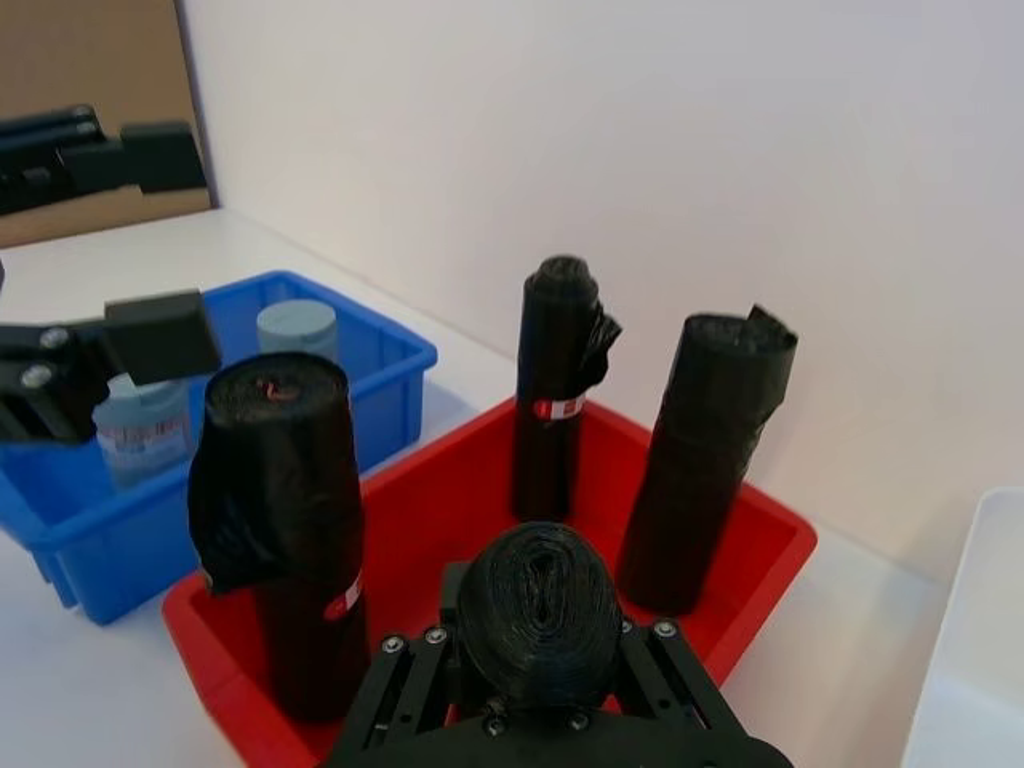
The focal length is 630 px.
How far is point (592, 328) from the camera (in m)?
0.312
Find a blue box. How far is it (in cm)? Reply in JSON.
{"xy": [108, 548], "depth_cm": 28.3}
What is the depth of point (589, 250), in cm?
45.2
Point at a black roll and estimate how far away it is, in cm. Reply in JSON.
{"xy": [733, 360], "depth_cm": 25.3}
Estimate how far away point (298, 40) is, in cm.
56.9
